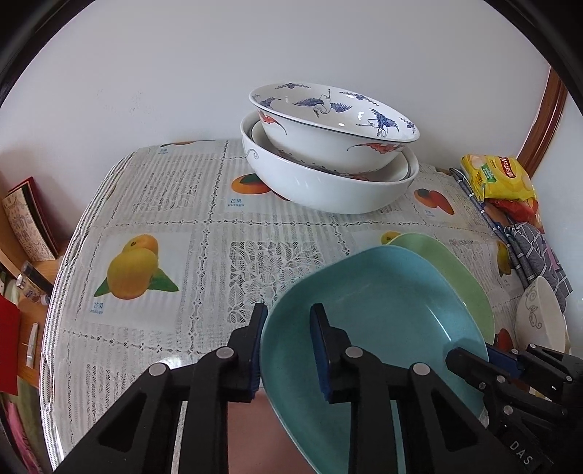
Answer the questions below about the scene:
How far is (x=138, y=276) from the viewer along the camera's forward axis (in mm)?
161

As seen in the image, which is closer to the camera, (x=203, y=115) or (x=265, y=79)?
(x=265, y=79)

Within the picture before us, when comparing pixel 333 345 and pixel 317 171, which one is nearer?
pixel 333 345

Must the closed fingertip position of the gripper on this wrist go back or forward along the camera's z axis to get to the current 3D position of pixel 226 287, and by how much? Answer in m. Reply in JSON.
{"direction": "forward", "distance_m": 0.038}

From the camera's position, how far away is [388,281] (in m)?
0.138

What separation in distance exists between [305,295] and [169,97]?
328 millimetres

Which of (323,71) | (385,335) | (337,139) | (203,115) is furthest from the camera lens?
(203,115)

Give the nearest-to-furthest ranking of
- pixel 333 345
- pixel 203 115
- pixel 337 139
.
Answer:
pixel 333 345 → pixel 337 139 → pixel 203 115

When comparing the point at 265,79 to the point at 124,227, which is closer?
the point at 124,227

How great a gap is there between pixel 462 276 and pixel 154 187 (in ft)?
1.144

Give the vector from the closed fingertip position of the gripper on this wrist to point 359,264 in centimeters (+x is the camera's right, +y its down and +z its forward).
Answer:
(4.3, -2.8, 0.0)

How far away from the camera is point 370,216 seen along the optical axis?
9.24 inches

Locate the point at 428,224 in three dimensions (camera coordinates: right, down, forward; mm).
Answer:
(177, -38, 242)

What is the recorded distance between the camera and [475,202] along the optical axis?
31.0 centimetres

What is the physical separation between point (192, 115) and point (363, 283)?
1.049 feet

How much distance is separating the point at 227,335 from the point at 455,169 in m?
0.504

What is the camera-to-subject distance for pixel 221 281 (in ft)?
0.559

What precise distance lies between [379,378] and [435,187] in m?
0.368

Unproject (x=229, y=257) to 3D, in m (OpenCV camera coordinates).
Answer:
(-0.049, 0.003, 0.184)

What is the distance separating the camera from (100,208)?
199 mm

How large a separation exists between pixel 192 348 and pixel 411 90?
454 millimetres

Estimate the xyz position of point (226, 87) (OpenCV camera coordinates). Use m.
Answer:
(-0.087, -0.233, 0.243)

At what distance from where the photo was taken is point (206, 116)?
0.271 meters

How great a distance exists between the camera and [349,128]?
263 mm

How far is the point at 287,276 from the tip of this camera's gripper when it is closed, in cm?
5.2

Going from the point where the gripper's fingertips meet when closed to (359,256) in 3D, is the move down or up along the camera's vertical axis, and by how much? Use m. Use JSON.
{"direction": "up", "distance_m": 0.033}

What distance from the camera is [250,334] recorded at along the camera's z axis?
8.8 cm
